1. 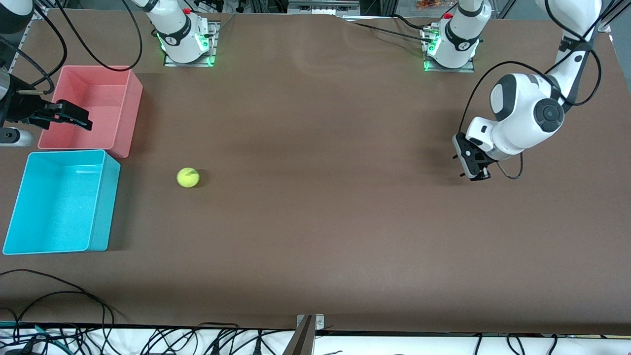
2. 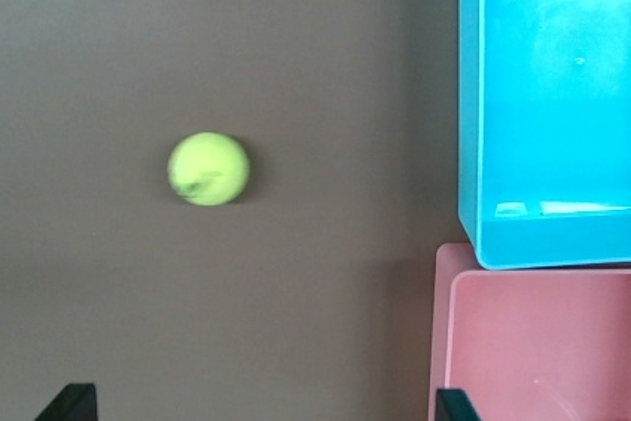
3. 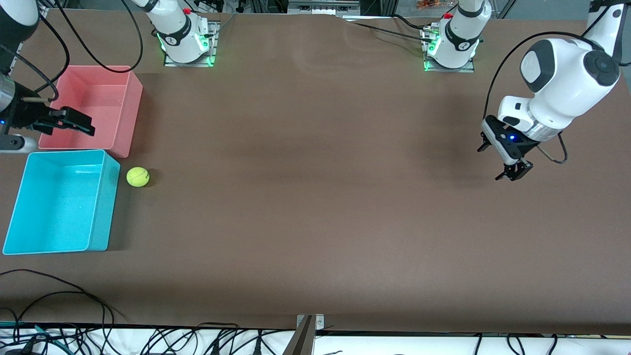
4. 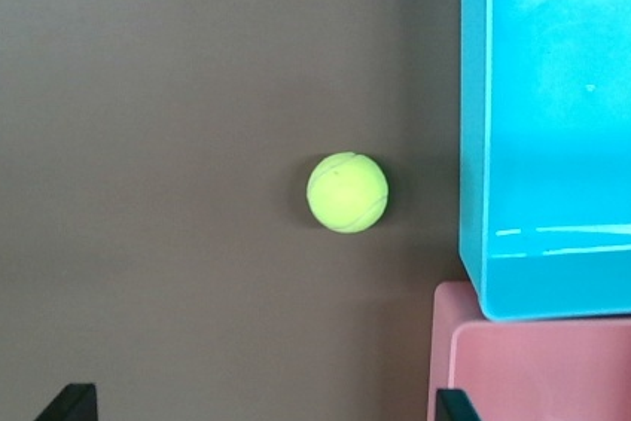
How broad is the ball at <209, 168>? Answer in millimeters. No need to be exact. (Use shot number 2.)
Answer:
About 74 millimeters.
